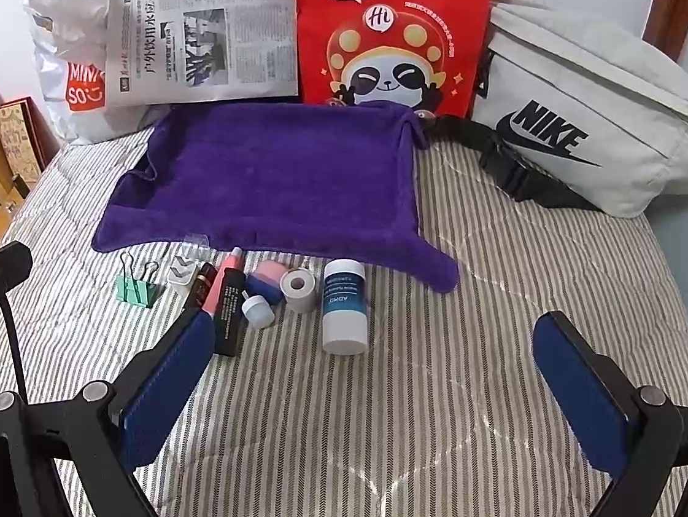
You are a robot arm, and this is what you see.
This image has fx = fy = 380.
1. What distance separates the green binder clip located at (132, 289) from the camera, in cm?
30.3 centimetres
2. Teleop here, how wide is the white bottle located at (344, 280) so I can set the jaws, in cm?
3.4 centimetres
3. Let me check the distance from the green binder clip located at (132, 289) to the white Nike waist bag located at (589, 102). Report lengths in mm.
508 millimetres
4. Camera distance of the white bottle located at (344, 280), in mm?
303 millimetres
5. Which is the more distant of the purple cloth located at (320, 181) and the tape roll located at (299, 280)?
the purple cloth
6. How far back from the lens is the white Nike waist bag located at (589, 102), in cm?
35.7 centimetres
